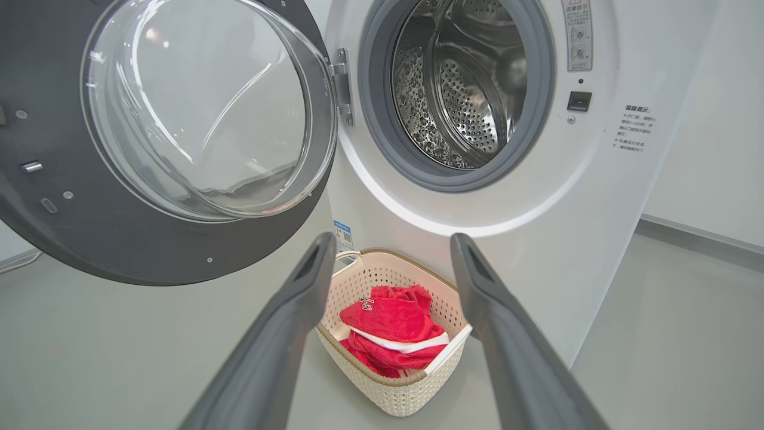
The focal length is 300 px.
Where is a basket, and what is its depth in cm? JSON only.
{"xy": [380, 267], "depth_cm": 63.6}
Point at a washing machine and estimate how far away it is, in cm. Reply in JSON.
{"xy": [481, 111], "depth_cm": 42.7}
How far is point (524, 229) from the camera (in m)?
0.430
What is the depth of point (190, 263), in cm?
37.4
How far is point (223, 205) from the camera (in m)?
0.361
